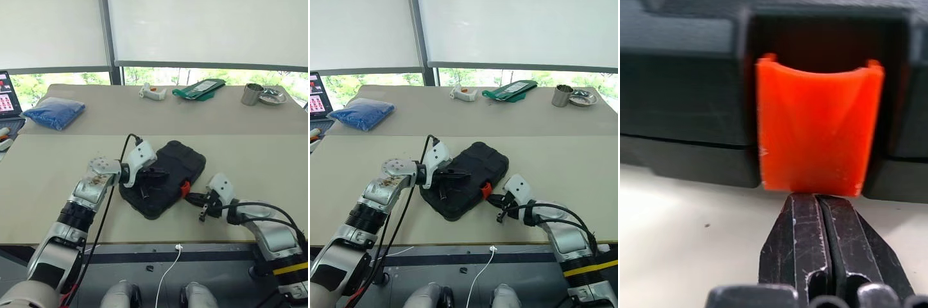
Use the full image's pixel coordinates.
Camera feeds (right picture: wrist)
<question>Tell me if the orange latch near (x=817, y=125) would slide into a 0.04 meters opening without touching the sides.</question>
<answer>yes</answer>
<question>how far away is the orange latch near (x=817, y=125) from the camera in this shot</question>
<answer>7.2 centimeters</answer>
